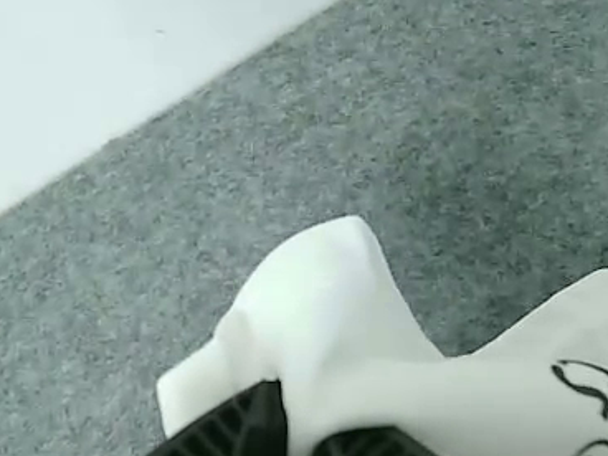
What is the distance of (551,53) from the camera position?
0.321 m

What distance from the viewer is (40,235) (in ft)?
1.198

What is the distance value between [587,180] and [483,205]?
1.64 inches

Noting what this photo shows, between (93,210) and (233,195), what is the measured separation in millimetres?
71

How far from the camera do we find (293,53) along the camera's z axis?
362mm

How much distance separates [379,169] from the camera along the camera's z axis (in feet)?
1.066

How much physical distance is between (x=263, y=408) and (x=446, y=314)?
0.181 meters

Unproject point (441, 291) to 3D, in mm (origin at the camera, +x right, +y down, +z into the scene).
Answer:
(55, 25, 296)

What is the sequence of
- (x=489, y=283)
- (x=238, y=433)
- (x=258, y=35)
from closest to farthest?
(x=238, y=433), (x=489, y=283), (x=258, y=35)

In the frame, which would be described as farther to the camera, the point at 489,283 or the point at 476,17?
the point at 476,17

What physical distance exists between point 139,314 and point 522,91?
7.59 inches

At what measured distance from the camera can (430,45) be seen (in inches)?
13.40

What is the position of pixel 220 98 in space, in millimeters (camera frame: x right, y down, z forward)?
(-40, -62, 364)

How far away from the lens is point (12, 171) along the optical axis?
14.28 inches

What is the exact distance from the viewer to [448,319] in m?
0.291

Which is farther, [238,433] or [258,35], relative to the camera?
[258,35]

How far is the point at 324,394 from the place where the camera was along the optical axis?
127 mm

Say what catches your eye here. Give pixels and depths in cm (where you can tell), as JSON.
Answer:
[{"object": "white shirt", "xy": [471, 392]}, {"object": "white wall", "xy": [57, 30], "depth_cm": 31.6}]
